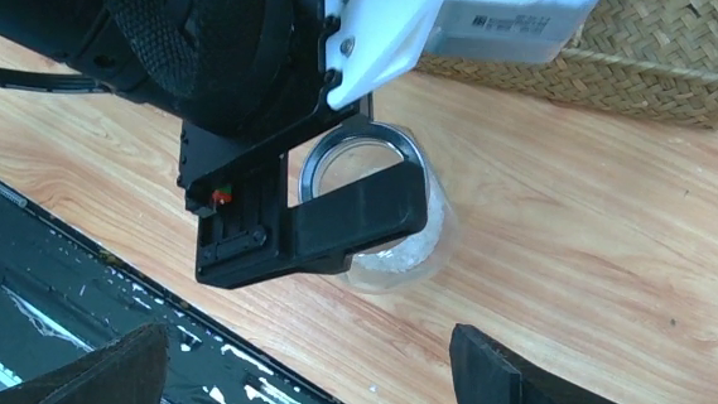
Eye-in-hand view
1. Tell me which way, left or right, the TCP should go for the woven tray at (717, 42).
Going by the photo, right.
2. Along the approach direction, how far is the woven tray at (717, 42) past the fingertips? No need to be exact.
I'd say 10 inches.
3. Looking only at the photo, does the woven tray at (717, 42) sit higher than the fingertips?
Yes.
